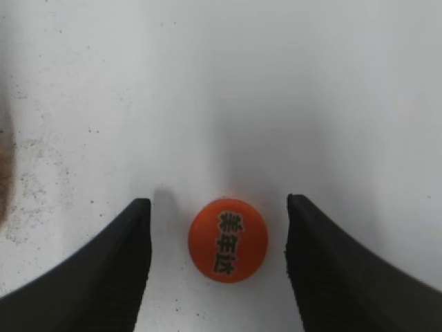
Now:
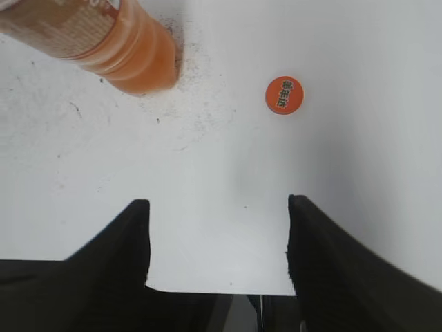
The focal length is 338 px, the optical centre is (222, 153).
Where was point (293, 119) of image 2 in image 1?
[255, 286]
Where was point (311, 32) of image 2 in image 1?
[268, 99]
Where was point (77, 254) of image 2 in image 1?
on the gripper
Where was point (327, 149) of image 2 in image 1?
out of view
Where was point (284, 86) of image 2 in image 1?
[224, 227]
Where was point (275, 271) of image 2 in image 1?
out of view
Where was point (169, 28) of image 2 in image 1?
out of view
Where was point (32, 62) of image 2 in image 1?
out of view
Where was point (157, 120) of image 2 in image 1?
out of view
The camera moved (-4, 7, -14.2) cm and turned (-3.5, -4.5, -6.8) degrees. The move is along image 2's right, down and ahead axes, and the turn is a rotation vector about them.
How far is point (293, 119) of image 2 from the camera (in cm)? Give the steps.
In image 1: (255, 286)
Lens distortion: small
Without the rotation = (255, 286) rotated by (3.5, 4.5, 6.8) degrees = (266, 268)
Parallax in y = 268 - 119 = 149 px
Pixels from centre = 268 - 153 = 115 px
Depth = (focal length * move down - pixels from centre * move ahead) / parallax = (338 * 7 - 115 * (-14.2)) / 149 = (2366 - (-1633)) / 149 = 3999 / 149 = 26.8 cm
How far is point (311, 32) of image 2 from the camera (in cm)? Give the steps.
In image 1: (268, 99)
Lens distortion: small
Without the rotation = (268, 99) rotated by (3.5, 4.5, 6.8) degrees = (304, 84)
Parallax in y = 84 - 32 = 52 px
Pixels from centre = 84 - 153 = -69 px
Depth = (focal length * move down - pixels from centre * move ahead) / parallax = (338 * 7 - (-69) * (-14.2)) / 52 = (2366 - 979.8) / 52 = 1386.2 / 52 = 26.7 cm
